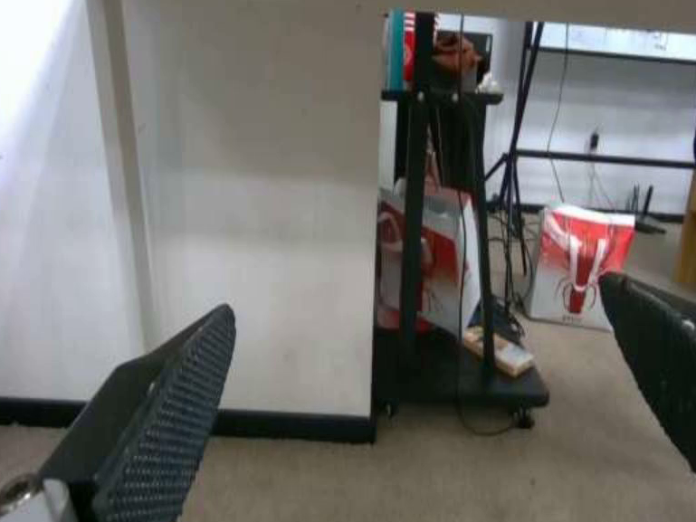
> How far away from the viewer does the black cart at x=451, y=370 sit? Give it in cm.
The z-distance from the camera to the black cart at x=451, y=370 is 106 centimetres.
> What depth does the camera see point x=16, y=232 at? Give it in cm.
The range from the camera to point x=16, y=232 is 89 centimetres.
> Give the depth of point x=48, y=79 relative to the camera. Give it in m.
Point x=48, y=79 lies at roughly 0.82 metres from the camera.
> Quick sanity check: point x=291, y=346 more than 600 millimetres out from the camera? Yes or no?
yes
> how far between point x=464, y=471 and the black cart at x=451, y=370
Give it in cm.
In the real scene, point x=464, y=471 and the black cart at x=451, y=370 are separated by 21 centimetres, point to point.
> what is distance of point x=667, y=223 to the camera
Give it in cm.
Seen from the camera, point x=667, y=223 lies at a depth of 278 centimetres.
